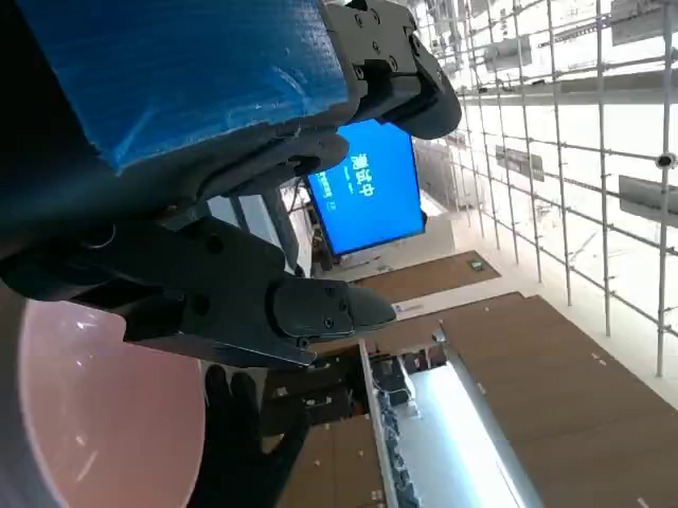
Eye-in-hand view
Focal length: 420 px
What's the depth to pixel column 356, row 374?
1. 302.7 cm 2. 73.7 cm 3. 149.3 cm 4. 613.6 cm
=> 1
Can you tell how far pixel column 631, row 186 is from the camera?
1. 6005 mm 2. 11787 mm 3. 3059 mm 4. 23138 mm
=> 3
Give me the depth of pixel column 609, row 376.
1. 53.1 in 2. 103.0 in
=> 2
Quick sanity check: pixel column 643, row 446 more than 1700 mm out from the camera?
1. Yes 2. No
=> 1
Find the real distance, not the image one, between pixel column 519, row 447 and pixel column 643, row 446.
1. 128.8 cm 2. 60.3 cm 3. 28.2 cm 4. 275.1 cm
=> 2
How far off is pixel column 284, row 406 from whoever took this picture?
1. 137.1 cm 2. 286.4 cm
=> 2
